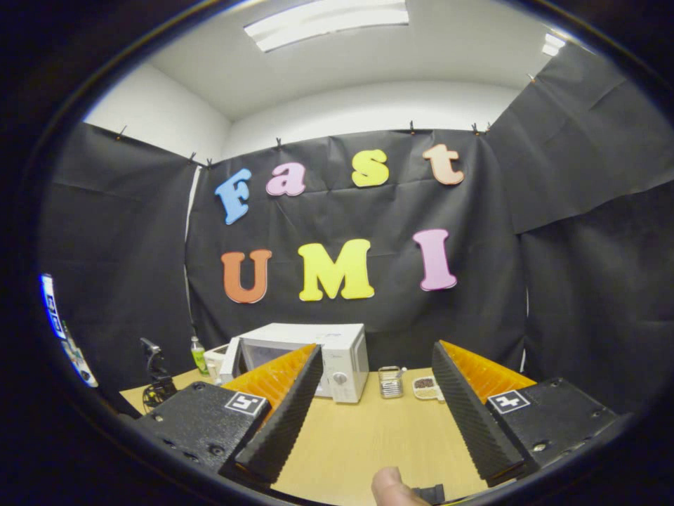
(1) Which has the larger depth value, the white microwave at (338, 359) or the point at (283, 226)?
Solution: The point at (283, 226).
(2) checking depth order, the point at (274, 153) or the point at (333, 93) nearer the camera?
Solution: The point at (274, 153).
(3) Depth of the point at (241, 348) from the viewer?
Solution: Around 68.7 cm.
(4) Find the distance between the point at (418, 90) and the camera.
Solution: Around 137.5 cm.
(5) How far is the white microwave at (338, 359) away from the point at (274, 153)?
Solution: Around 128.0 cm.
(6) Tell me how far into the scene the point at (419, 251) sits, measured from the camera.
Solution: Around 98.2 cm.
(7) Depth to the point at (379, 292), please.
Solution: Around 100.1 cm.
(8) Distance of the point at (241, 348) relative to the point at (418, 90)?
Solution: Around 232.6 cm.
